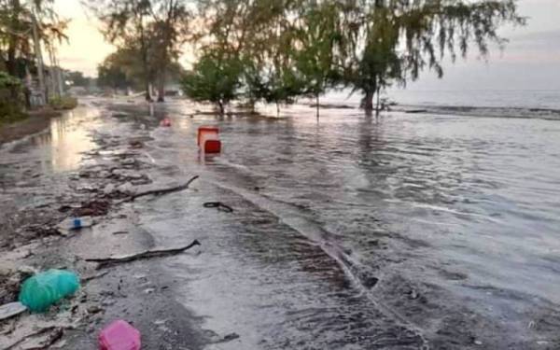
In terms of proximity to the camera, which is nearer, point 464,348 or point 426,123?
point 464,348

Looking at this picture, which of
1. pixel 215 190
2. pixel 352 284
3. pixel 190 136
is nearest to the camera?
pixel 352 284

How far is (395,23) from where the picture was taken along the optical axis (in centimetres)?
3059

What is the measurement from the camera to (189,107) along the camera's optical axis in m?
45.6

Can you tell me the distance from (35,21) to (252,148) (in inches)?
976

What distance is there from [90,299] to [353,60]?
1191 inches

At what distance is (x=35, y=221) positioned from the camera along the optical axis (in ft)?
20.3

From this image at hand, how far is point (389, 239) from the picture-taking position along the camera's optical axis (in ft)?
18.3

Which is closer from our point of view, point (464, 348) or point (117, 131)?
point (464, 348)

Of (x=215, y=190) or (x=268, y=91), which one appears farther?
(x=268, y=91)

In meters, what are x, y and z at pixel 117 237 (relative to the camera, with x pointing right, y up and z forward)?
(-1.72, -0.66, 5.55)

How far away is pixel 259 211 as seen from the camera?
6.87m

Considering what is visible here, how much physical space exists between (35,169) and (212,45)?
29787 mm

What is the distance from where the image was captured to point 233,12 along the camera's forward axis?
37.1 meters

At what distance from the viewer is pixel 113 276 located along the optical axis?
4.43 meters

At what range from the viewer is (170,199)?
24.7 ft

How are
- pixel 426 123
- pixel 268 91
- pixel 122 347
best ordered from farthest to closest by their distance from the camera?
pixel 268 91 > pixel 426 123 > pixel 122 347

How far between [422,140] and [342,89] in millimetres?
18037

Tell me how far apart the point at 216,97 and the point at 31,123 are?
12956 millimetres

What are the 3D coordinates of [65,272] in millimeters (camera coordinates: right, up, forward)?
(-1686, -764, 4137)

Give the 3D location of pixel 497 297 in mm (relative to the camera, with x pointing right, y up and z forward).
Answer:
(1670, -937, 4027)

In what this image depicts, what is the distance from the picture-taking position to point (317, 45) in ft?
99.5

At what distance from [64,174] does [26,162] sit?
6.96ft
